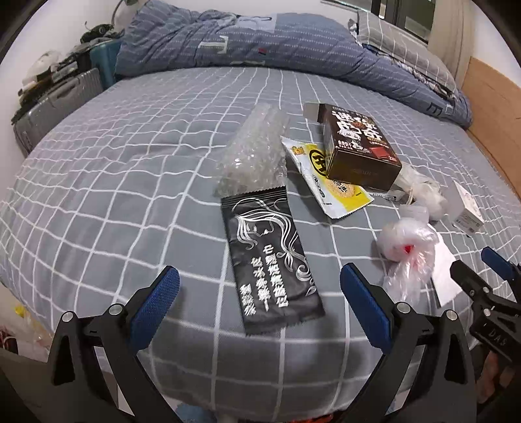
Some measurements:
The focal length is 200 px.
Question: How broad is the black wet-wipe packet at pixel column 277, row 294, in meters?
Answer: I'd estimate 0.057 meters.

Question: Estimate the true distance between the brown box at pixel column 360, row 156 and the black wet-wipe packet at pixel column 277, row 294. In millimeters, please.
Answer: ~166 millimeters

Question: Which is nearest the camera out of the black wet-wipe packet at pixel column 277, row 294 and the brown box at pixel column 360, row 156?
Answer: That's the black wet-wipe packet.

